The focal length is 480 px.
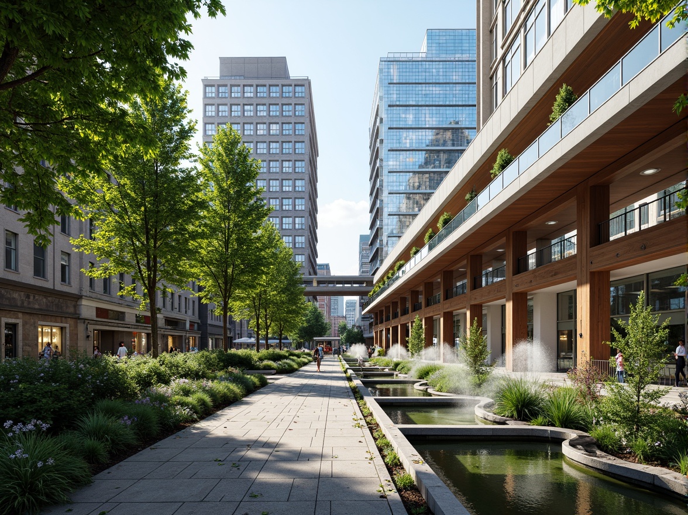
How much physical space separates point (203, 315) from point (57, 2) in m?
73.4

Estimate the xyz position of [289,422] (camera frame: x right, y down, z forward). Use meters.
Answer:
(-1.31, 3.96, 11.51)

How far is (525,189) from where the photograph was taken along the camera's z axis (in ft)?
65.4

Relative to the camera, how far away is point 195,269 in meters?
25.9

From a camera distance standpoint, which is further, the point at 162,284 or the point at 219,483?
the point at 162,284

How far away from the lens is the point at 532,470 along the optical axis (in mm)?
8062

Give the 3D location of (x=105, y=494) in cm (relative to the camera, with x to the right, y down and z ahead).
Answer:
(-309, 306, 621)

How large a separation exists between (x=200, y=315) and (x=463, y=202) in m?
53.0

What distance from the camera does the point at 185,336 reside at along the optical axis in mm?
65938

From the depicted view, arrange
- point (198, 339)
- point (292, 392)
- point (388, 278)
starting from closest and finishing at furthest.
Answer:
point (292, 392) → point (388, 278) → point (198, 339)

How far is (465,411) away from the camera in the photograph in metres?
14.3

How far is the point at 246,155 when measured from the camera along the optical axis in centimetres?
2791

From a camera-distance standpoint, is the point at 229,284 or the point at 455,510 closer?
the point at 455,510

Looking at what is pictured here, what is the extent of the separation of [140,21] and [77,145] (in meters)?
3.22

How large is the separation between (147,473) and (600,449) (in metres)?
7.77

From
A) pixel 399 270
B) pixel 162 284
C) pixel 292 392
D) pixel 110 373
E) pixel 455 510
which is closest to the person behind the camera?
pixel 455 510

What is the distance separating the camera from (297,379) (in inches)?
1009

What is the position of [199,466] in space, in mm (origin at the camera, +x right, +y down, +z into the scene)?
(-2248, 3260, 7480)

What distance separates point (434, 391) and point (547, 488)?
10.7 meters

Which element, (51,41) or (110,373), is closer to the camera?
(51,41)

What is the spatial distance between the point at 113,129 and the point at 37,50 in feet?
6.30

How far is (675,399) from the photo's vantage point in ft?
42.7

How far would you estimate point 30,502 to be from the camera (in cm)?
566
